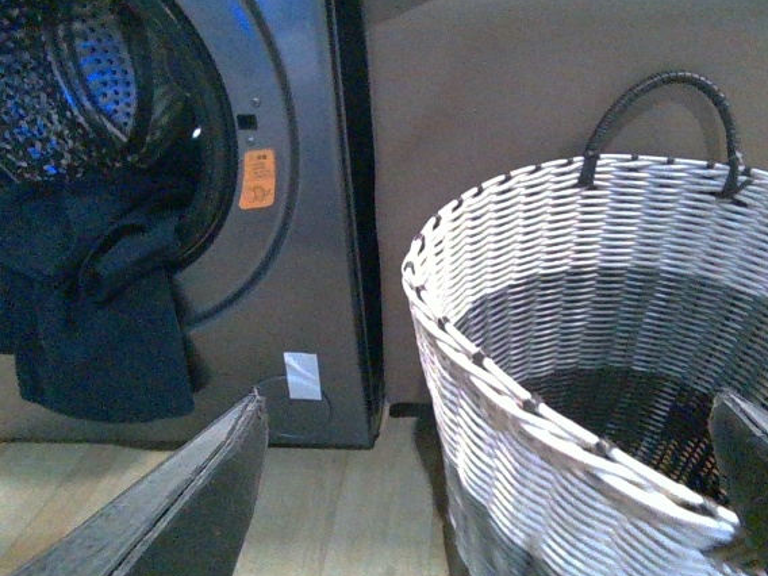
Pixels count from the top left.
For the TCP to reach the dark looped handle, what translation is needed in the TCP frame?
18.2 centimetres to the right, then 0.3 centimetres up, then 34.7 centimetres forward.
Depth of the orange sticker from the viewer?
46.4 centimetres.
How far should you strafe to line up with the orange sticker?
15.9 centimetres to the left.
